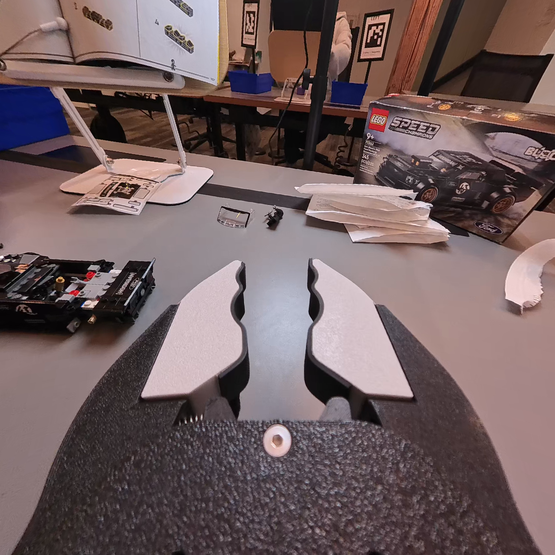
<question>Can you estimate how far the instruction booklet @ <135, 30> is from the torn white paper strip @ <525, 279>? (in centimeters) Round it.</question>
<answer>55</answer>
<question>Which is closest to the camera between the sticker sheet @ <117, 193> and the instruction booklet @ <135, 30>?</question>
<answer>instruction booklet</answer>
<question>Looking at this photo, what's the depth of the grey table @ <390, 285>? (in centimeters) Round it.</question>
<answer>27</answer>
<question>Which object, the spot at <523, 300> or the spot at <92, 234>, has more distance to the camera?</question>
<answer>spot at <92, 234></answer>
